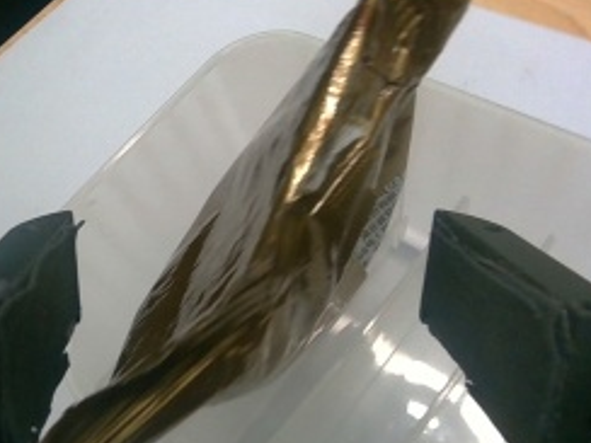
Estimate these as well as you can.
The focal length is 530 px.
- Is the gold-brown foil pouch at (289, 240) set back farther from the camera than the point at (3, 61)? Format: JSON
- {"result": false}
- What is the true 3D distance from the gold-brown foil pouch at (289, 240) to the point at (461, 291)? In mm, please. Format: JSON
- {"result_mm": 32}
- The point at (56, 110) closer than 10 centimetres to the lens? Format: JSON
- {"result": false}
